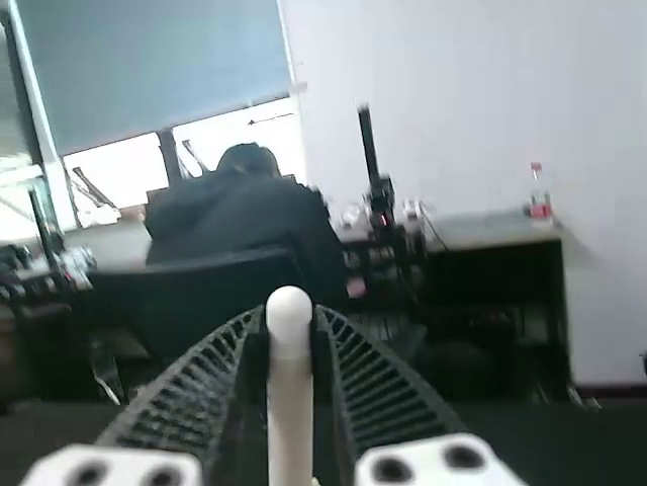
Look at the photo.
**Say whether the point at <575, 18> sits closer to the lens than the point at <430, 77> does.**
Yes.

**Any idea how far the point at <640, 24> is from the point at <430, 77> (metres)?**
Approximately 0.64 m.

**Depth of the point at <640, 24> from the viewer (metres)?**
Approximately 1.37 m.

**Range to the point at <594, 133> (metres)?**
Approximately 1.47 m.

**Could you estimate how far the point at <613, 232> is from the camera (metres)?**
Approximately 1.49 m.

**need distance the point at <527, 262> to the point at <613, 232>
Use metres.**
Approximately 0.33 m.

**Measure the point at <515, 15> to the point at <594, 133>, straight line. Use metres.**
Approximately 0.47 m.

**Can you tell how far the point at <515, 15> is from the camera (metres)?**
Approximately 1.53 m.

